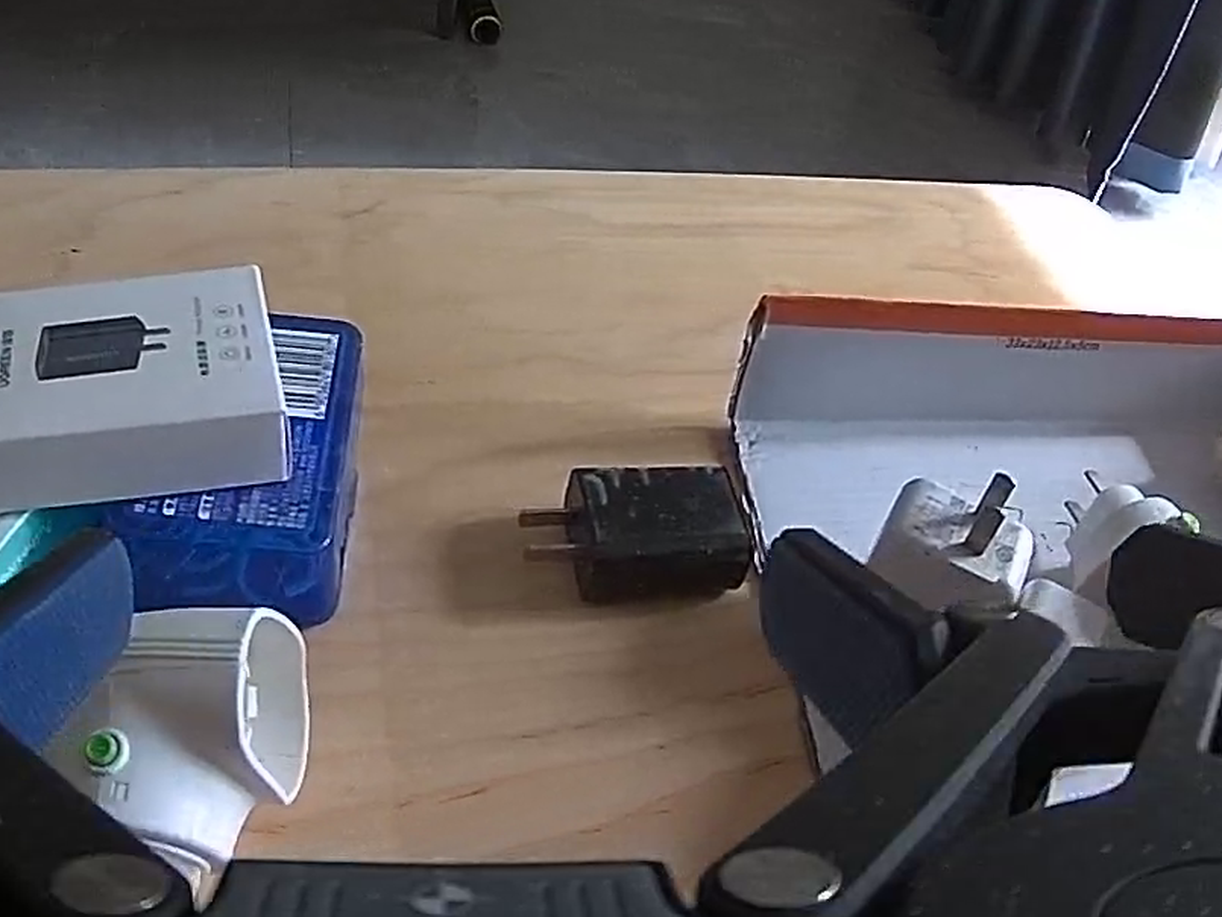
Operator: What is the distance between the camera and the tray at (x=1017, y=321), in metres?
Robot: 0.319 metres.
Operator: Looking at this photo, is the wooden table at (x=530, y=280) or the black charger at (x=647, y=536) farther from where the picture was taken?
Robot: The more distant is the wooden table.
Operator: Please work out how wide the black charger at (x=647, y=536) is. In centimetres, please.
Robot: It's about 4.9 centimetres across.
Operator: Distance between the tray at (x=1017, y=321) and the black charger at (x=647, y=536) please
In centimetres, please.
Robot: Somewhere around 14.2 centimetres.
